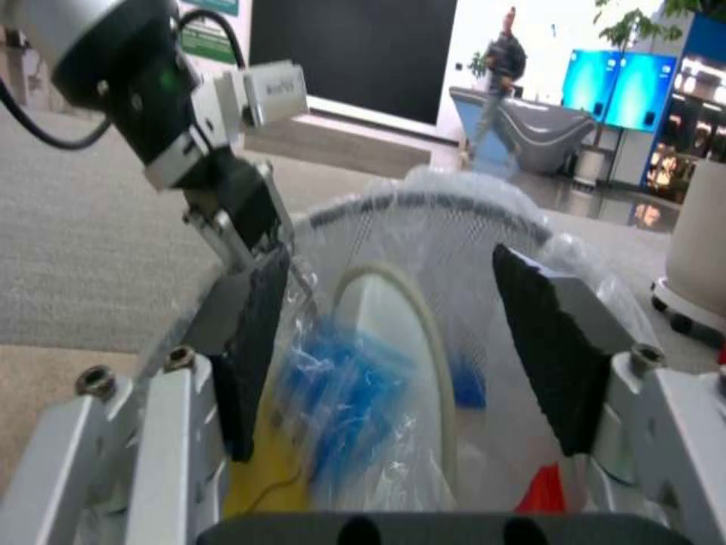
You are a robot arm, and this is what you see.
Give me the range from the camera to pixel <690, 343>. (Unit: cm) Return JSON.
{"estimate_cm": 130.6}
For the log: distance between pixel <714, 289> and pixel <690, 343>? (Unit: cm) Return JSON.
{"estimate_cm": 17.0}
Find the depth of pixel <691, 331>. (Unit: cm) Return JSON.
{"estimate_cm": 139.8}
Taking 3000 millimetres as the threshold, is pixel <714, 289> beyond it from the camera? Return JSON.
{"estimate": false}
